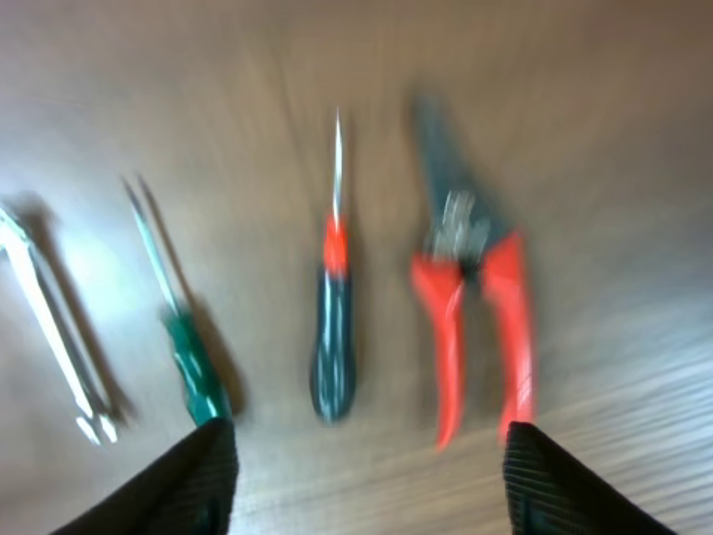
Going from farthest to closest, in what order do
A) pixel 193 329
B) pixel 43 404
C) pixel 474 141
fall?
pixel 43 404, pixel 193 329, pixel 474 141

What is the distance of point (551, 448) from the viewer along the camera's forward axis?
3.04 inches

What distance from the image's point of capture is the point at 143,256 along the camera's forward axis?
249 mm

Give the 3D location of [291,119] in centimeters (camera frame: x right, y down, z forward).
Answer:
(-3.1, -7.1, 23.1)

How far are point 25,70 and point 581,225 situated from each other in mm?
281

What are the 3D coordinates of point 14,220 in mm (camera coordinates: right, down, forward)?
(-170, -23, 241)

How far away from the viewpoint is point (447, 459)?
25.1 centimetres

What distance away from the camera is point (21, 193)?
25.1 cm

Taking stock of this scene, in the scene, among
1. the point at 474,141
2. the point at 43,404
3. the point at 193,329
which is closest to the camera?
the point at 474,141

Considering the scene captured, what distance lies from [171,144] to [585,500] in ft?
0.762

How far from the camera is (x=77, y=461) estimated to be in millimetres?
274

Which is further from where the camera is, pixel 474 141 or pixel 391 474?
pixel 391 474

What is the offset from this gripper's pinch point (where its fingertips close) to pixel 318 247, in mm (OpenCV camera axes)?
(-21, -44, 145)

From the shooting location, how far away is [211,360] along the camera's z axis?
10.04 inches

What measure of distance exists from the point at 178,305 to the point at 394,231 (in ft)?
0.386

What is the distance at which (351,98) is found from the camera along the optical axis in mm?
226

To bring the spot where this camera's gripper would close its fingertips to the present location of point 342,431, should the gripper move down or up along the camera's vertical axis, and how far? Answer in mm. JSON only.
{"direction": "down", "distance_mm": 52}

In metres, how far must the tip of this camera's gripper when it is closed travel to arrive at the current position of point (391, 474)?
0.178

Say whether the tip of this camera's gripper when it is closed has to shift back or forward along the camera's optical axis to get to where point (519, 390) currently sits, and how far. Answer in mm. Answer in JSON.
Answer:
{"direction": "forward", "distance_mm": 129}

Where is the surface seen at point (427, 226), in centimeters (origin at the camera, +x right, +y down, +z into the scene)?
(3.4, -2.0, 23.2)

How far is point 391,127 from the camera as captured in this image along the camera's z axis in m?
0.227

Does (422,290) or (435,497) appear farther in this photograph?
(435,497)

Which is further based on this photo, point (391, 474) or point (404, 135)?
point (391, 474)

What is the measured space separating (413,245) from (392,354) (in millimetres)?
56

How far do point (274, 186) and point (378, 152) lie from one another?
53mm

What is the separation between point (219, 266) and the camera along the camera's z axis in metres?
0.246

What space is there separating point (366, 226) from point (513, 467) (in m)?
0.159
